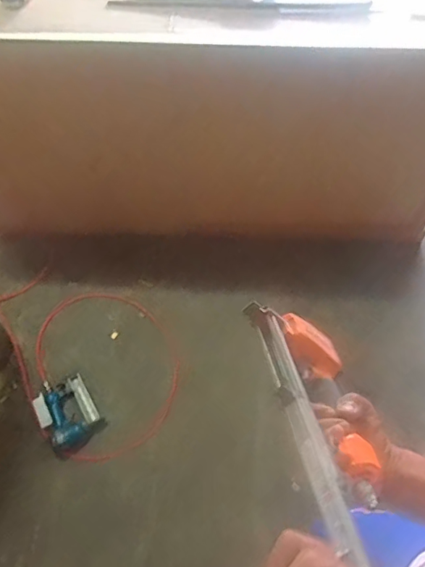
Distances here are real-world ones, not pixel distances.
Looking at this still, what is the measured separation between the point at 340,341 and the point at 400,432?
35.7 cm

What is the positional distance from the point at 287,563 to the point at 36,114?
1570mm

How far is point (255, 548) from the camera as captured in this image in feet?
4.257

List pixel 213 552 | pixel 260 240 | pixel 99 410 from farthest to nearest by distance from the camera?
pixel 260 240
pixel 99 410
pixel 213 552

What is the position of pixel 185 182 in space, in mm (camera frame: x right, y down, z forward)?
(-97, -364, 1740)

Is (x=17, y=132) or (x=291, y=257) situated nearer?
(x=17, y=132)

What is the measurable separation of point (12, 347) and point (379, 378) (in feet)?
4.102

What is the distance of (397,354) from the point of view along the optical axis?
5.318 feet

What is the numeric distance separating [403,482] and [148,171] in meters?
1.459

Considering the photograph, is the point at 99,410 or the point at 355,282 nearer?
the point at 99,410

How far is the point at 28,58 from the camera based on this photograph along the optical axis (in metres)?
1.374

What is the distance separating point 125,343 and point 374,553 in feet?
3.306

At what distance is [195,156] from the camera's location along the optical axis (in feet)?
5.450

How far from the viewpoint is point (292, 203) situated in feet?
5.635

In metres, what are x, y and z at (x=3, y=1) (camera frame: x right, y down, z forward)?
(-0.595, -0.797, 1.399)

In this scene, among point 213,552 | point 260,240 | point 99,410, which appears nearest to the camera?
point 213,552

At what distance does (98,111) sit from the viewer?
5.078ft

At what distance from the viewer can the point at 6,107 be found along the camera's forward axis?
1.536 metres

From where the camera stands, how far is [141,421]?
149.4 centimetres

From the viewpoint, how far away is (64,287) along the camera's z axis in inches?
75.62

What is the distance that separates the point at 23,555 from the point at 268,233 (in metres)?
1.331

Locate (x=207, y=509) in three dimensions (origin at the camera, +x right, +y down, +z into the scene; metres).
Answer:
(-0.015, 0.682, 1.373)

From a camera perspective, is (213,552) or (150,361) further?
(150,361)
